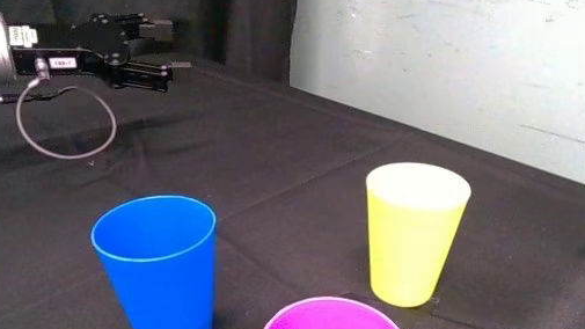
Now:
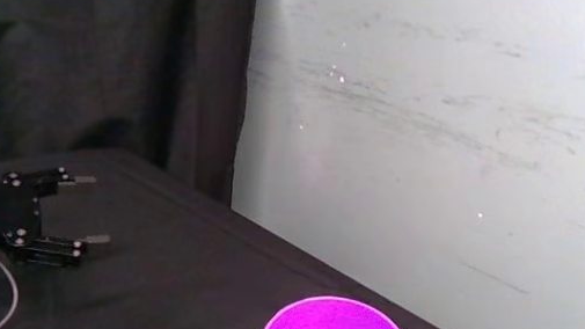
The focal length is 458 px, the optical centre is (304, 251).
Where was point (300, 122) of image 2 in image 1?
[352, 9]
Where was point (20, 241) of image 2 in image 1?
[115, 61]
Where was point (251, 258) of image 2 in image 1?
[316, 117]
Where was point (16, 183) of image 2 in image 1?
[105, 21]
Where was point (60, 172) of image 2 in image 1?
[140, 16]
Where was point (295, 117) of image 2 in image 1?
[347, 5]
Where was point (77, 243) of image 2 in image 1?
[163, 67]
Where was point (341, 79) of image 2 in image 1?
out of view
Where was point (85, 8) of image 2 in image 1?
out of view
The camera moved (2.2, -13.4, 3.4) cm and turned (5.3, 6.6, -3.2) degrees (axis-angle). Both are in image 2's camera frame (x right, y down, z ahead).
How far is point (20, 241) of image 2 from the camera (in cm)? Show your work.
In image 1: (115, 61)
Lens distortion: small
With the camera's turn undone = (115, 61) rotated by (-5.3, -6.6, 3.2) degrees = (68, 88)
Parallax in y = 88 - 241 = -153 px
Pixels from centre = 88 - 251 = -163 px
Depth = (focal length * move down - pixels from centre * move ahead) / parallax = (458 * (-13.4) - (-163) * 3.4) / (-153) = (-6137.2 - (-554.2)) / (-153) = -5583 / (-153) = 36.5 cm
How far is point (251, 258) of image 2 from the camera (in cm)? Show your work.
In image 1: (316, 117)
Lens distortion: small
With the camera's turn undone = (316, 117) rotated by (-5.3, -6.6, 3.2) degrees = (270, 161)
Parallax in y = 161 - 258 = -97 px
Pixels from centre = 161 - 251 = -90 px
Depth = (focal length * move down - pixels from centre * move ahead) / parallax = (458 * (-13.4) - (-90) * 3.4) / (-97) = (-6137.2 - (-306)) / (-97) = -5831.2 / (-97) = 60.1 cm
